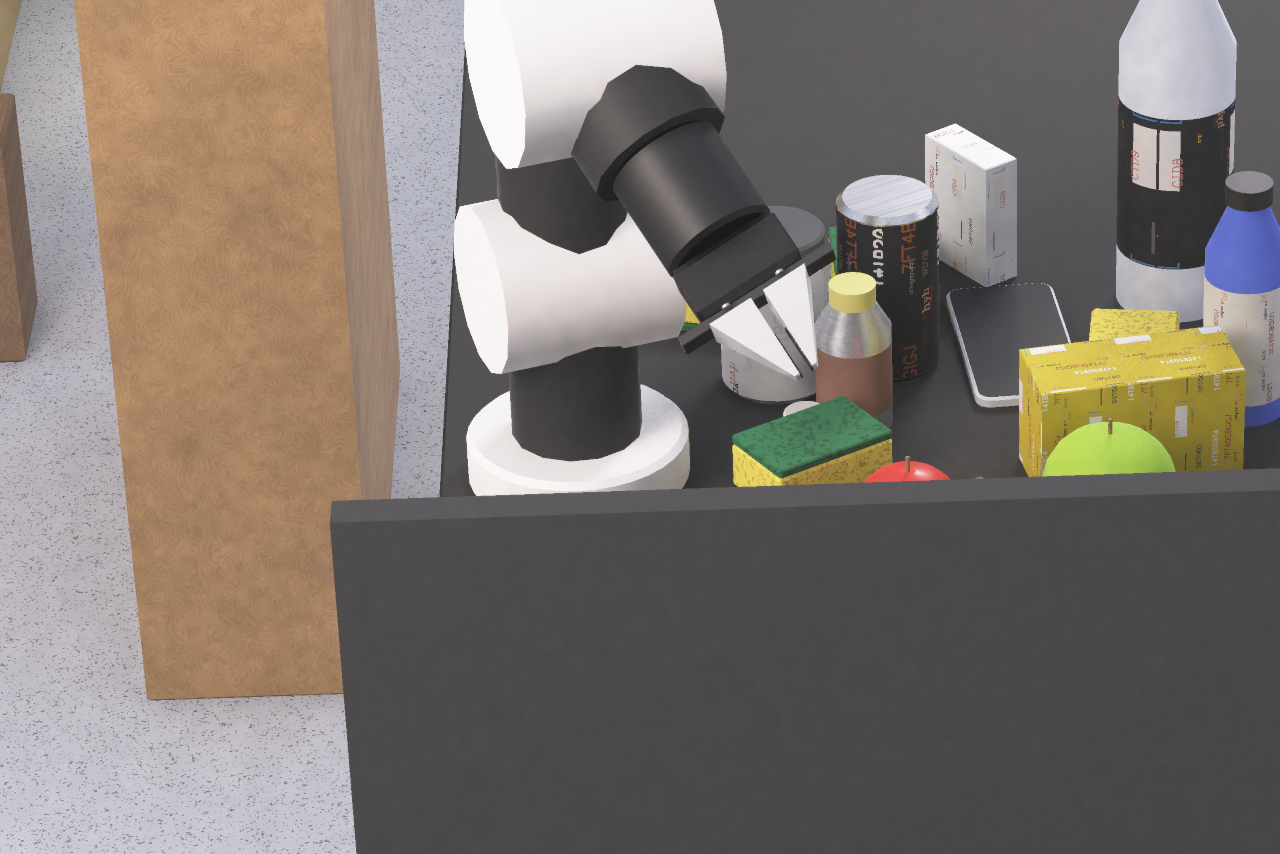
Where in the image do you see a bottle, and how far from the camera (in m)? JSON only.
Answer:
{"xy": [855, 347], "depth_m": 3.143}

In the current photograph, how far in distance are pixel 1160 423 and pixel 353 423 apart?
1466 mm

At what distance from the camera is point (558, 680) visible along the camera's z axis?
2412 mm

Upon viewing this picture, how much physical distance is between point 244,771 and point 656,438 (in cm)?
144.3

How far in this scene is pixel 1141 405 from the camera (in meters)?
3.077

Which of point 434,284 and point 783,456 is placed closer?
point 783,456

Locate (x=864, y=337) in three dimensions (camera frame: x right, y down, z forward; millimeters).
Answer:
(142, -56, 3143)

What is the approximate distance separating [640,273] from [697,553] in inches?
26.70

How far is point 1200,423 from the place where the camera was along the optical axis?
121.70 inches

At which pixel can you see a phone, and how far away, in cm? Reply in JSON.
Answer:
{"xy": [1002, 334], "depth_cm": 327.0}

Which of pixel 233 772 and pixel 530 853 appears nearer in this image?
pixel 530 853

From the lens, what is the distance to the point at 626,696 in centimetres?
241.7

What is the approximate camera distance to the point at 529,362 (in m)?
3.051

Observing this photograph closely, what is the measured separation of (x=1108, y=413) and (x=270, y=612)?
5.239ft

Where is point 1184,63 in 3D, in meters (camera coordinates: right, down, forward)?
(0.350, -0.233, 3.197)

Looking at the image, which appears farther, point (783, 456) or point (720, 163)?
point (783, 456)

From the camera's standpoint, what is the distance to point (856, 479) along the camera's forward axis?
3.114 metres

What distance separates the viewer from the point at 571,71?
2675 millimetres

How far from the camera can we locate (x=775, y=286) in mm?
2666
